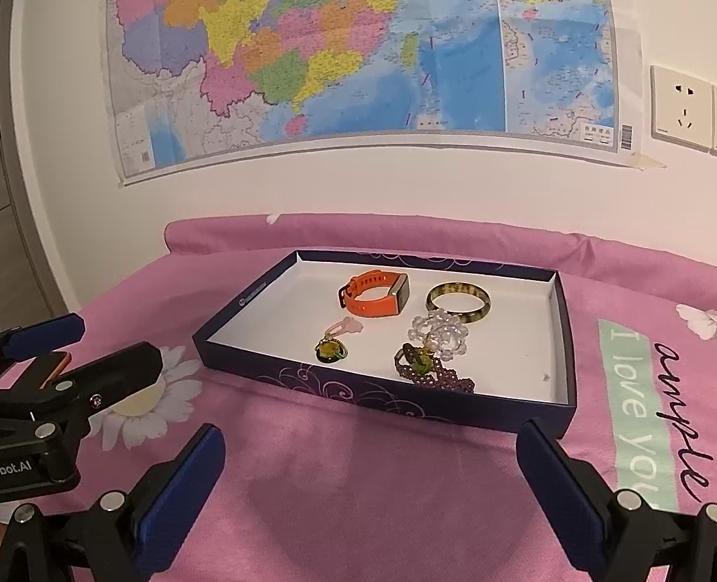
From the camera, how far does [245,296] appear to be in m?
0.355

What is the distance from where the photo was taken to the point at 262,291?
14.80 inches

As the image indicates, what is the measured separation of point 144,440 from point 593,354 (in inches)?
14.51

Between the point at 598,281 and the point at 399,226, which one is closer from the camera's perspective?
the point at 598,281

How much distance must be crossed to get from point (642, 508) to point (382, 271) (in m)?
0.349

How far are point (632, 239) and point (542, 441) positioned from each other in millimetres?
397

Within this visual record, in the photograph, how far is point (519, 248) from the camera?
0.396 metres

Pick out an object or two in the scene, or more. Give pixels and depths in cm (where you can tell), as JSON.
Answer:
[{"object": "clear bead bracelet", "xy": [439, 332]}, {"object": "dark purple bead bracelet", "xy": [434, 371]}, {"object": "shallow dark blue box", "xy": [273, 356]}, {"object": "green-yellow charm", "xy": [329, 350], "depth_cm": 28.9}, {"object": "orange watch", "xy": [374, 293]}, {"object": "brown-green bangle", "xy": [459, 296]}]

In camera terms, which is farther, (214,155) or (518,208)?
(214,155)

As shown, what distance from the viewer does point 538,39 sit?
11.52 inches

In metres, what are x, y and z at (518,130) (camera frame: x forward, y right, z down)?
(0.356, 0.180, -0.189)

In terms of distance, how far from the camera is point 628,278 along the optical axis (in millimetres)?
341

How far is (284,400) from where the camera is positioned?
25.4 cm

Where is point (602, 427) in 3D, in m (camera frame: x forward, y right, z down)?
(0.190, 0.165, 0.088)

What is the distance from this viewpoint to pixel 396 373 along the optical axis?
0.268m

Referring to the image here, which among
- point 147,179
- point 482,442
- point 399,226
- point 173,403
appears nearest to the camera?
point 482,442

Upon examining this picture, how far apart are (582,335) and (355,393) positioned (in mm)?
208

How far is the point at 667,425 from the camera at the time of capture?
17.3cm
